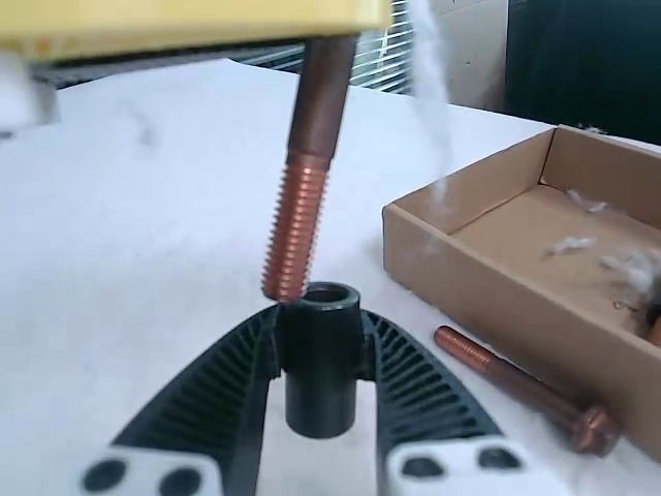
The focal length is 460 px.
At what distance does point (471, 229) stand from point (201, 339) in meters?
0.177

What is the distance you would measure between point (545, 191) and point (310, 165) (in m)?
0.292

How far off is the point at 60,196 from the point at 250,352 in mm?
335

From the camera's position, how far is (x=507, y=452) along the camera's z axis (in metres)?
0.080

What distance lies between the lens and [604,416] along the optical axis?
0.176 meters

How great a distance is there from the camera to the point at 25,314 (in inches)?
10.34

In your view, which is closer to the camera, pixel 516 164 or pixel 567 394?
pixel 567 394

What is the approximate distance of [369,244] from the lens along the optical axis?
0.995ft

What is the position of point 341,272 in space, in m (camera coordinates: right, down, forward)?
(0.002, 0.015, 0.281)

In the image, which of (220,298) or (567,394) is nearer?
(567,394)

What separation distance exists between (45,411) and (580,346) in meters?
0.230

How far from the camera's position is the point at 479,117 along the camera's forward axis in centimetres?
48.5

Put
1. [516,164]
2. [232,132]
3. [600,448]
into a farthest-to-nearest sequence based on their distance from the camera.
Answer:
[232,132] → [516,164] → [600,448]

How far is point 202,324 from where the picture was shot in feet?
0.820

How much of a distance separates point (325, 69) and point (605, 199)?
28.6 centimetres

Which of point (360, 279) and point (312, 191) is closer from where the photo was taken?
point (312, 191)

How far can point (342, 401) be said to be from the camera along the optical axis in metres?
0.126

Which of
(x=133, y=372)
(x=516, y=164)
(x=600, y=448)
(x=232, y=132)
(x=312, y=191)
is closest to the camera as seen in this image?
(x=312, y=191)

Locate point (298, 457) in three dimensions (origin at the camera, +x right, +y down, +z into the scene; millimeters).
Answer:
(-16, 86, 192)

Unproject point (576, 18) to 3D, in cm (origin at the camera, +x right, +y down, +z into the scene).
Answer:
(30.9, -29.8, 60.4)

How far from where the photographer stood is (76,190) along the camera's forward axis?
14.81 inches

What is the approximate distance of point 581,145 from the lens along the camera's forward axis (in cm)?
30.2

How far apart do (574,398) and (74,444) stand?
0.210m
